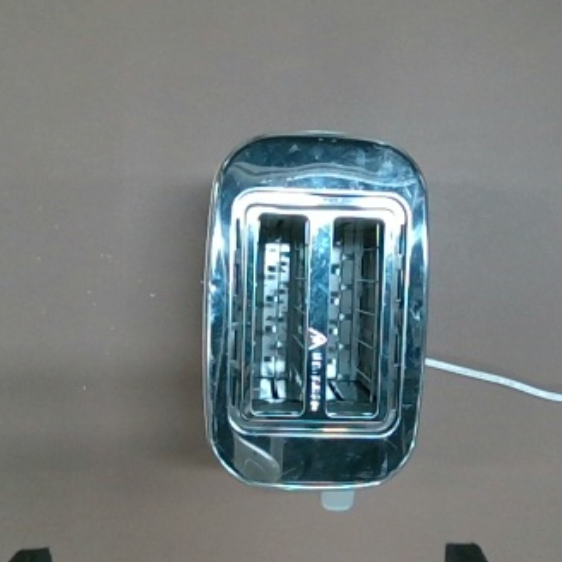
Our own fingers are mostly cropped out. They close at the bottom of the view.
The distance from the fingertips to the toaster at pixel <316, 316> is 29.8 cm.
